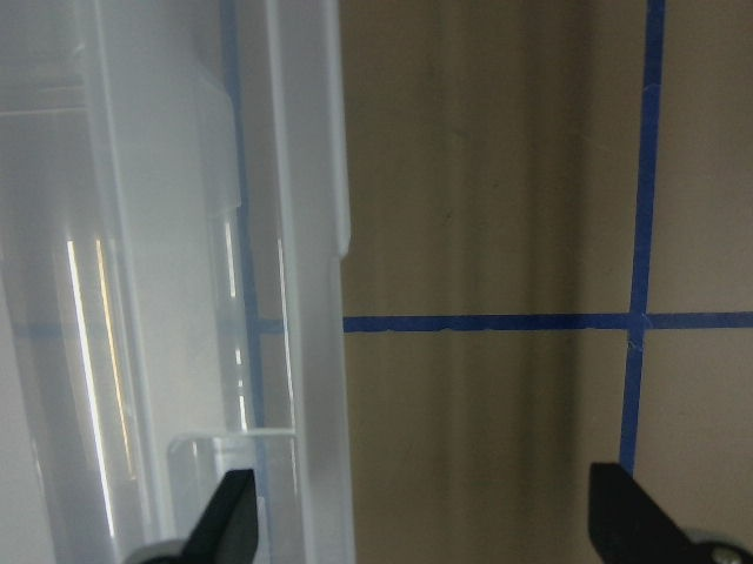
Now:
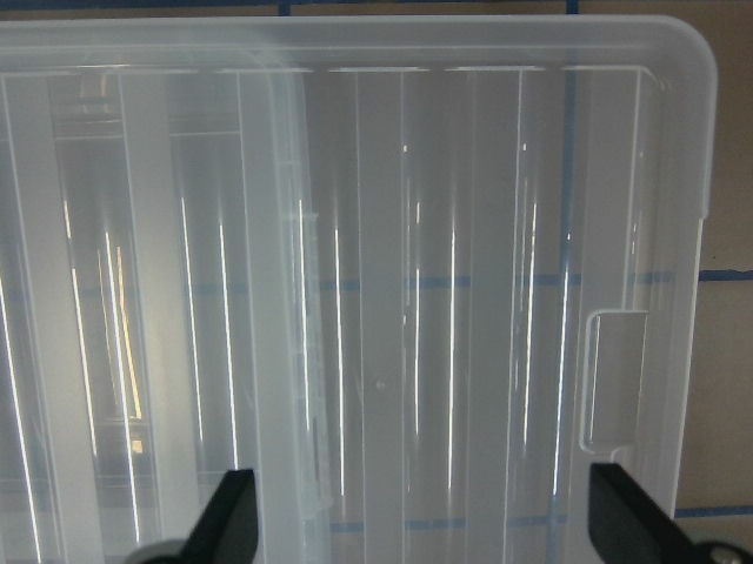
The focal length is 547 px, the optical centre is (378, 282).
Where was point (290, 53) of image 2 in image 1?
out of view
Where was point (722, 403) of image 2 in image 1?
out of view
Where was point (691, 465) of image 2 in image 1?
out of view
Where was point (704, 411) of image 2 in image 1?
out of view
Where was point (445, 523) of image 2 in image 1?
out of view
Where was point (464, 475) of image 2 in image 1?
out of view
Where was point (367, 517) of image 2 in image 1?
out of view
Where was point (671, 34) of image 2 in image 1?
out of view
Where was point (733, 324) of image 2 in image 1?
out of view
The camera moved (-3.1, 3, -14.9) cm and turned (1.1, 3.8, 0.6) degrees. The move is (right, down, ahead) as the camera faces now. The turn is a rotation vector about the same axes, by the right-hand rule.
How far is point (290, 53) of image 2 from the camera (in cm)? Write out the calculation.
Match in image 1: out of view, so can't triangulate
Depth ≈ 30.1 cm
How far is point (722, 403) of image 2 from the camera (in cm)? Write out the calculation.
Match in image 1: out of view, so can't triangulate
Depth ≈ 51.5 cm
